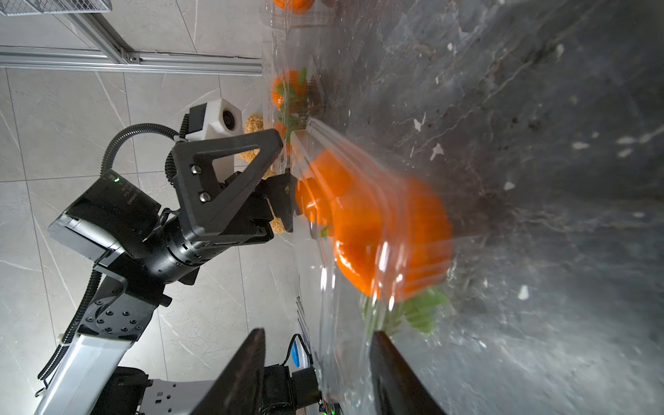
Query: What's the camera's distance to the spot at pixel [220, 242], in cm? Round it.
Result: About 19 cm.
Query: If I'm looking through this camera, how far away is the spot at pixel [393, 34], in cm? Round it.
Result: I'd say 17 cm.
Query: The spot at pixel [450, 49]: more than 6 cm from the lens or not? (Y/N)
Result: Y
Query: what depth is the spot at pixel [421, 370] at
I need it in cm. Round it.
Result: It's about 18 cm away.
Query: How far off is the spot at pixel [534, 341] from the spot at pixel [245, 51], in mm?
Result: It's about 802 mm.
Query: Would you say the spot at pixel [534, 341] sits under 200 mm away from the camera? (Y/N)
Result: Y
